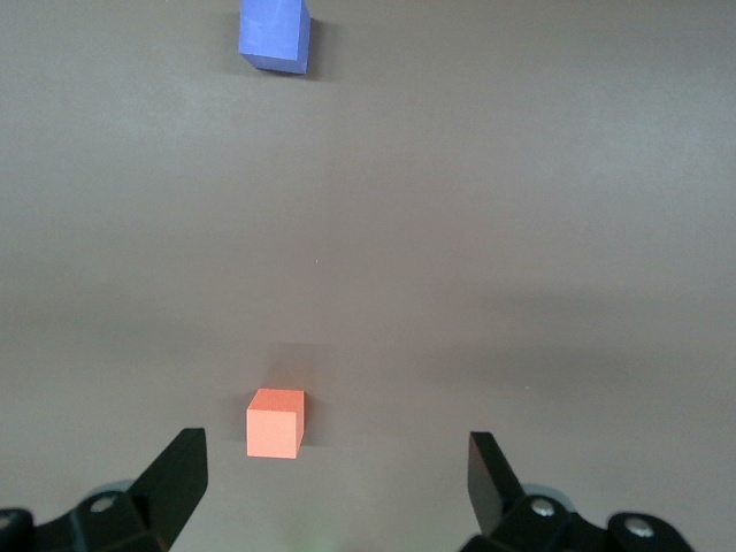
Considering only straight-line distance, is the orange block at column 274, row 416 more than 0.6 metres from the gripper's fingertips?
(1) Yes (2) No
2
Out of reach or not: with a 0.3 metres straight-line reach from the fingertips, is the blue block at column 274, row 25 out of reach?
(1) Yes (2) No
1
